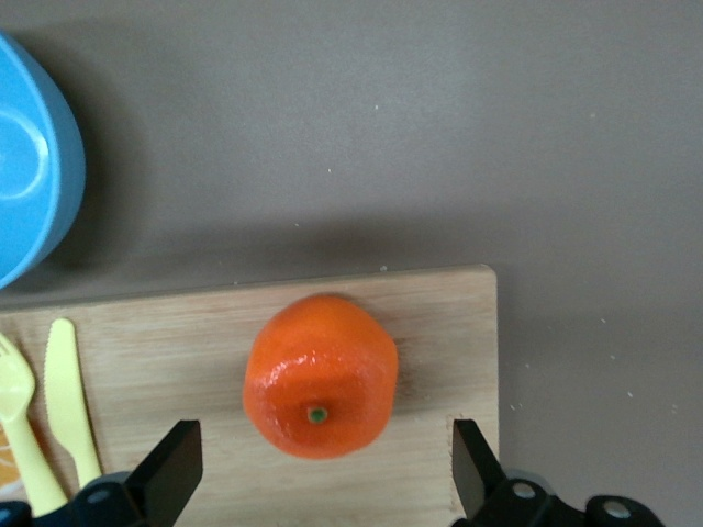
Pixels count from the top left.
range to the wooden cutting board near <439, 331> ... 0.23 meters
pixel <657, 21> camera distance ... 0.22 meters
Euclidean the wooden cutting board near <439, 331>–pixel <538, 268> ... 0.07 meters
depth to pixel <645, 270> ... 0.25 meters
